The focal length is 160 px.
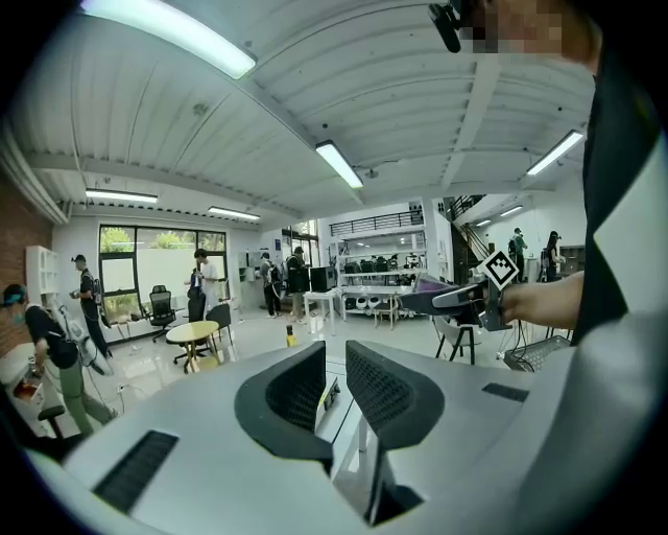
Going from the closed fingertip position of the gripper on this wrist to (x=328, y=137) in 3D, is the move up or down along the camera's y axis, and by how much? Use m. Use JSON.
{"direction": "up", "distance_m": 1.776}

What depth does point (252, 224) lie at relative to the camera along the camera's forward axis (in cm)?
525.1

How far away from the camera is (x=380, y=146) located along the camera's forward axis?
200.9cm

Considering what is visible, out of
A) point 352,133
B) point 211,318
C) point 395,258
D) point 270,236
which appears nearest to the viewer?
point 352,133

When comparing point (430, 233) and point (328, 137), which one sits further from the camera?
point (430, 233)

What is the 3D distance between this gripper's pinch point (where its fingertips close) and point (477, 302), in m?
0.33

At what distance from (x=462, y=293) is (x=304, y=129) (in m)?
2.21

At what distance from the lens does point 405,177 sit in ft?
9.78

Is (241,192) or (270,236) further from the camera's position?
(270,236)

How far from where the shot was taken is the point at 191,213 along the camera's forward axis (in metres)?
3.38

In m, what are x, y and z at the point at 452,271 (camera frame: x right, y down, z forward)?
(4.257, 0.188, 4.942)

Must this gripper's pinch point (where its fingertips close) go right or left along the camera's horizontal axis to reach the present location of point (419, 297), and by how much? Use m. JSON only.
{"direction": "right", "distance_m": 0.178}

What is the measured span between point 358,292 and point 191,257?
480.8 centimetres

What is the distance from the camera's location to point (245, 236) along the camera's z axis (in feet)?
16.68

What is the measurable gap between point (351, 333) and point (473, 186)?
452.7 centimetres

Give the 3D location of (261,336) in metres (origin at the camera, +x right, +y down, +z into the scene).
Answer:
(-1.497, 1.451, 2.891)

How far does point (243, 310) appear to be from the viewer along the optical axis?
4469 mm

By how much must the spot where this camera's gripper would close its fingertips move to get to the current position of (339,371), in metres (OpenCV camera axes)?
(0.018, 0.511, 0.641)

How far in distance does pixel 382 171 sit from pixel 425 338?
322.2 centimetres

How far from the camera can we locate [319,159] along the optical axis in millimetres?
2246

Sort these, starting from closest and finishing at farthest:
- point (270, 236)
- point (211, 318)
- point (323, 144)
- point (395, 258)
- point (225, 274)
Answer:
point (323, 144)
point (211, 318)
point (395, 258)
point (225, 274)
point (270, 236)

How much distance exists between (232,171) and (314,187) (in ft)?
5.62

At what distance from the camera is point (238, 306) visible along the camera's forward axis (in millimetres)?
4359

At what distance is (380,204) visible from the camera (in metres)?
3.88

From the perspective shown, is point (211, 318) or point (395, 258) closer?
point (211, 318)

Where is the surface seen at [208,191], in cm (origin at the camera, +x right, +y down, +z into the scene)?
(-230.3, -135.3, 225.6)

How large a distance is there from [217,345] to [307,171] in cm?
364.9
